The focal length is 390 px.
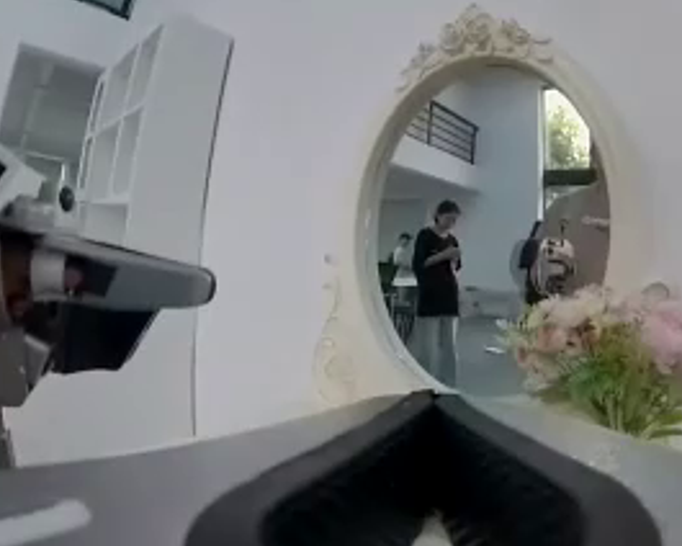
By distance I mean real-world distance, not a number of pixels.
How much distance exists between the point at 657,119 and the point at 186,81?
1.317 meters

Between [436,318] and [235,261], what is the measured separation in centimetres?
66.4

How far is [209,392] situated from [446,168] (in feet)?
3.437

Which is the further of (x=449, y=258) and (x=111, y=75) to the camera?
(x=111, y=75)

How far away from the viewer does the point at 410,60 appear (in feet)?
2.151

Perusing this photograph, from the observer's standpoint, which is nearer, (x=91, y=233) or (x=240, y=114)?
(x=240, y=114)

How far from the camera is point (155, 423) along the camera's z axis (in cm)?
130.6

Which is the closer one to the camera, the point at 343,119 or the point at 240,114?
the point at 343,119

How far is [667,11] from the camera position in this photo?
334mm

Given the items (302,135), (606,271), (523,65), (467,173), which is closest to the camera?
(606,271)

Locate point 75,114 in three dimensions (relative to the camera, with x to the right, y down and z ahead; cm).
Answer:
(-232.3, -123.6, 296.7)

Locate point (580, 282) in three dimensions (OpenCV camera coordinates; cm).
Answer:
(32.5, 2.1, 47.1)

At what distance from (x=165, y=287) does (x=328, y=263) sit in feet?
1.883

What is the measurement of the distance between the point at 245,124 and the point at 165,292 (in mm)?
1007

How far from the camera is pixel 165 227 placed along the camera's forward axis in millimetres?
1235

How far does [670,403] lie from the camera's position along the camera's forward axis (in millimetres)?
308

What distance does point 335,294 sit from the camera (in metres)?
0.784

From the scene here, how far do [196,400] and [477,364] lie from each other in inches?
42.69

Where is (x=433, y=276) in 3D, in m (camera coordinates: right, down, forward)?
(0.159, 0.009, 0.663)

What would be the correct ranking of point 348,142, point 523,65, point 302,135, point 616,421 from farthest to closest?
point 302,135 → point 348,142 → point 523,65 → point 616,421

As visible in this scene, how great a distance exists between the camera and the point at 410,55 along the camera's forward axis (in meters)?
0.660

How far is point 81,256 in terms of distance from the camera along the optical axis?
21.2 cm

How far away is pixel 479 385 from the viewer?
1.952 ft
